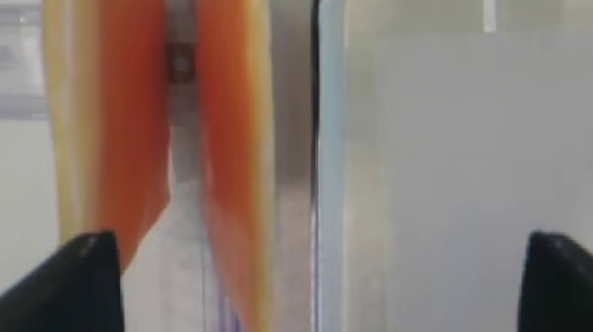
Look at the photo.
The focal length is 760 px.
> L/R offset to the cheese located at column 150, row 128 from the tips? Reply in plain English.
The arm's lateral step to align the jaws with the cheese located at column 150, row 128 is 44 mm to the left.
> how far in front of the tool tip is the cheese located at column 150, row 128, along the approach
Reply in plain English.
Measured along the approach axis, the fingertips are short of the cheese located at column 150, row 128 by 81 mm.
